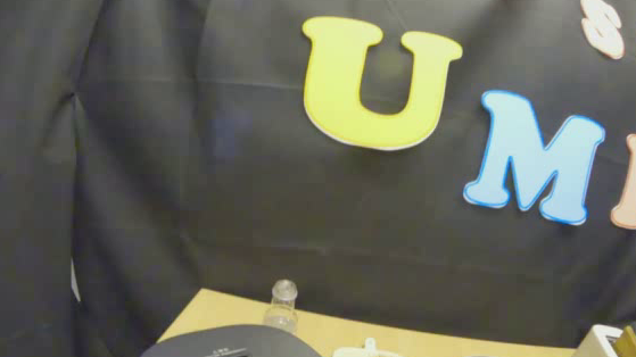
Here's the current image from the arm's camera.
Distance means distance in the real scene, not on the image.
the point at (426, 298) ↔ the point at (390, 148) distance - 447 millimetres
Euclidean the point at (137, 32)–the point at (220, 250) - 688 millimetres
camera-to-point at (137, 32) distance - 786 millimetres
